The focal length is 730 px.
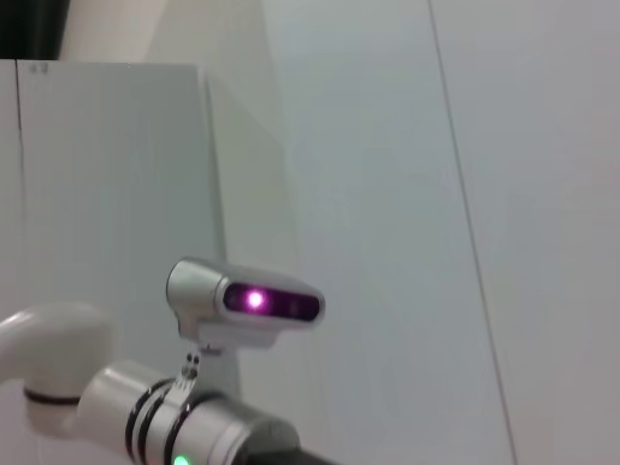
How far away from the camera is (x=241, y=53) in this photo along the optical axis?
1.254 metres

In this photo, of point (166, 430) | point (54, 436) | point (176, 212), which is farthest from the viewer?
point (176, 212)

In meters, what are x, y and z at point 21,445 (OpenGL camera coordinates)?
(-0.509, -0.375, -1.276)

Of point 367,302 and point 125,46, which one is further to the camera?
point 125,46

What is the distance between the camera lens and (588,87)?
586 mm

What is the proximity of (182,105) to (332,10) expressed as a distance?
1.947ft

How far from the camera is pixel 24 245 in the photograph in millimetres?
1333

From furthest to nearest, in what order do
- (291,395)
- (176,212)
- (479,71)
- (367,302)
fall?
(176,212) > (291,395) > (367,302) > (479,71)

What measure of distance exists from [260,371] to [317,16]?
0.600 metres

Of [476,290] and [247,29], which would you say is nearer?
[476,290]

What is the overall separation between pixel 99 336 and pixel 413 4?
20.14 inches

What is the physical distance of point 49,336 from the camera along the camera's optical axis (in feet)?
1.458

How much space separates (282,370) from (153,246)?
0.401 metres

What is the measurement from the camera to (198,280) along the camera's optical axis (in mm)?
372

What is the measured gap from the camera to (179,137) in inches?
57.27

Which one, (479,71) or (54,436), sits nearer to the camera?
(54,436)

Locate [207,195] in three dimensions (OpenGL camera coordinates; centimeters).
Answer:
(-20.4, 7.3, -144.9)

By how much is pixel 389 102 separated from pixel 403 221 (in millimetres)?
137

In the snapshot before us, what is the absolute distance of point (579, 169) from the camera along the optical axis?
23.48 inches

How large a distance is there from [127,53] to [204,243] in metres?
0.836

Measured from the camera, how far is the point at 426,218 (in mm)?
783

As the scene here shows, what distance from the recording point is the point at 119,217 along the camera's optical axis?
1.391 meters

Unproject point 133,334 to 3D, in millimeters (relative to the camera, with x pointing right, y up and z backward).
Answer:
(-333, -192, -1361)
